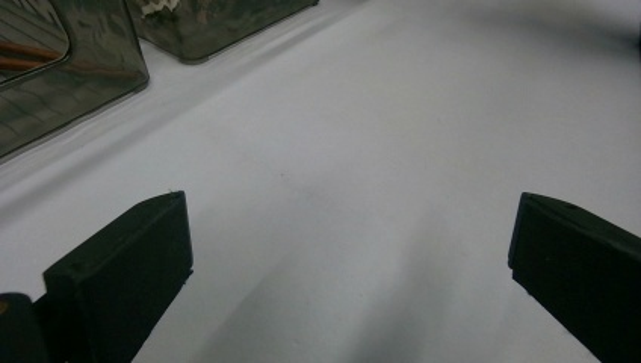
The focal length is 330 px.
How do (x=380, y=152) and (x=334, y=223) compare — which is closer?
(x=334, y=223)

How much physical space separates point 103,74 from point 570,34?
1.270ft

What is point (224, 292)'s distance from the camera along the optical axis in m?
0.12

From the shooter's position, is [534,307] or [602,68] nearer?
[534,307]

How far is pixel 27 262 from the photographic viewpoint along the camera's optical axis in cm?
12.1

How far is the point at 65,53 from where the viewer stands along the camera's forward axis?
5.78 inches

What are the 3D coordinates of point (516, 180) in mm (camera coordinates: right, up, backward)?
(106, 1, -177)

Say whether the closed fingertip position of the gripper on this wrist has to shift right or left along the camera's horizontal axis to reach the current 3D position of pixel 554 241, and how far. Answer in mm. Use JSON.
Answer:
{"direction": "right", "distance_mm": 38}

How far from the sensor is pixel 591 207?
0.562 feet

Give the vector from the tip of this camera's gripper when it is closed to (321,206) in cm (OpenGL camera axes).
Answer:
(-0.9, -0.4, -3.8)

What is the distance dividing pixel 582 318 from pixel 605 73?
29.8 cm

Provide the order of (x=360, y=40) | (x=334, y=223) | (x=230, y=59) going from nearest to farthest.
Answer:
(x=334, y=223) → (x=230, y=59) → (x=360, y=40)

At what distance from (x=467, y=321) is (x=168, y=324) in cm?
11.0

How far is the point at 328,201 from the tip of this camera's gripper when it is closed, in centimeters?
4.1

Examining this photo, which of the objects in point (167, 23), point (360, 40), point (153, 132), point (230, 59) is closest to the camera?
point (153, 132)

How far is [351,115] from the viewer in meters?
0.20

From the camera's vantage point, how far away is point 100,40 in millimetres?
156

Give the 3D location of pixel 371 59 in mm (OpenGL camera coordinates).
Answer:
(37, 89, -239)

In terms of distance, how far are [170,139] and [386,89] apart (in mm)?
136

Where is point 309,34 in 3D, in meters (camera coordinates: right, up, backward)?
(-0.009, 0.114, -0.253)

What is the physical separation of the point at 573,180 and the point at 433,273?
112 mm

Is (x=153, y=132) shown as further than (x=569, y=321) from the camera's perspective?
Yes

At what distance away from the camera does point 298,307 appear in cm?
12.2

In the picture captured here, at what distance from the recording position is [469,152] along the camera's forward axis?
18.7cm

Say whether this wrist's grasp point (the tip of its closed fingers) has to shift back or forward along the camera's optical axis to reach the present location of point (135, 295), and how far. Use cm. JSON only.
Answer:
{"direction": "back", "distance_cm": 4.7}

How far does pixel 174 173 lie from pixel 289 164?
55 millimetres

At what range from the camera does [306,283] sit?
0.13 metres
